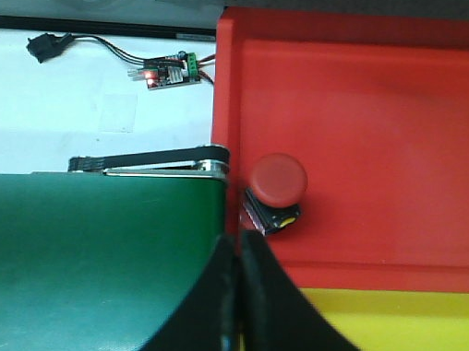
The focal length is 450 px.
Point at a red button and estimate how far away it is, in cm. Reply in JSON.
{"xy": [278, 176], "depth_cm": 29.3}
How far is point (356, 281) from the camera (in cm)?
30.9
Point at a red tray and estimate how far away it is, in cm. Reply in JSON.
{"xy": [405, 114], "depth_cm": 40.8}
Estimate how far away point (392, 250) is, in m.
0.348
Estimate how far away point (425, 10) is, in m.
0.388
